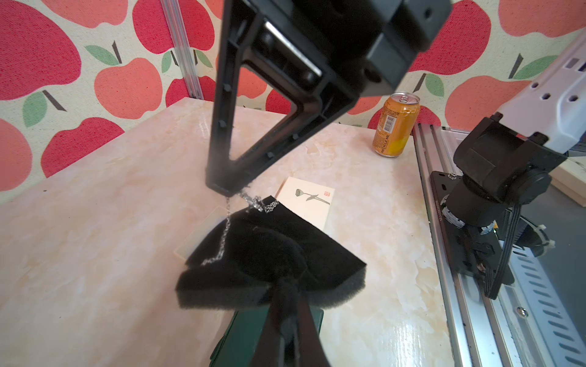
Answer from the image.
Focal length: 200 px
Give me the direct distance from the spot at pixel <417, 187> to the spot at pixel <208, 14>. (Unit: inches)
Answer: 27.0 inches.
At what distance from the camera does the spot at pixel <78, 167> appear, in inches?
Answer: 17.0 inches.
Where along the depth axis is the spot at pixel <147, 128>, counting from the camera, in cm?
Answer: 54.5 centimetres.
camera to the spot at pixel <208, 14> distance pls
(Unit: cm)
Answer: 58.7 centimetres.
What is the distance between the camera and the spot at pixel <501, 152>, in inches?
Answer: 9.3 inches.
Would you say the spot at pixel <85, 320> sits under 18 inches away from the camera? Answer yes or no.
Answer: Yes.
